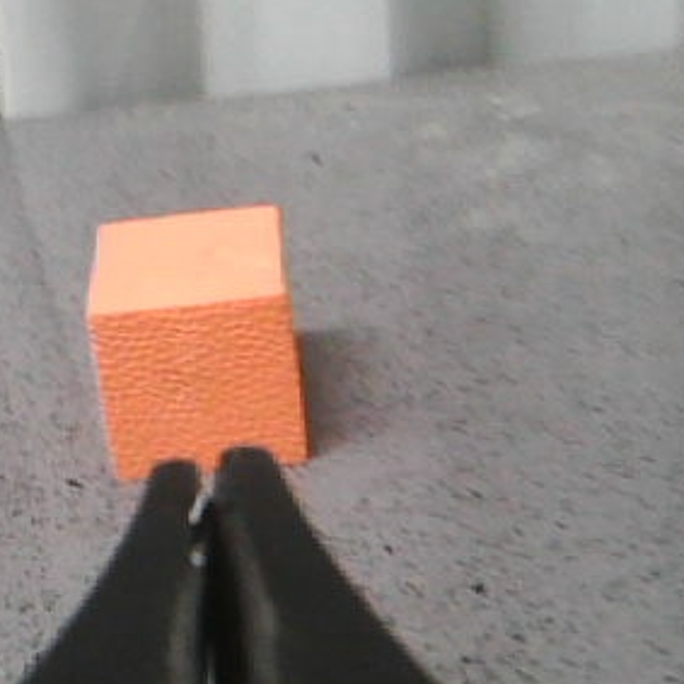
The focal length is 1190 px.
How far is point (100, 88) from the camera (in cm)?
69.8
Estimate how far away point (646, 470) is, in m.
0.338
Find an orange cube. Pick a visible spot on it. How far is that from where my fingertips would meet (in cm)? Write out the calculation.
Where the fingertips would meet: at (237, 545), depth ≈ 11.7 cm
Orange cube: at (192, 296), depth ≈ 33.8 cm
Ahead = object depth − fingertip depth = 33.8 − 11.7 = 22.1 cm
Right of the fingertips ≈ -0.7 cm
Down from the fingertips ≈ -1.0 cm
Straight-line distance = √(ahead² + right² + down²) = √(22.1² + (-0.7)² + (-1.0)²) = 22.1 cm
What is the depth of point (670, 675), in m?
0.272
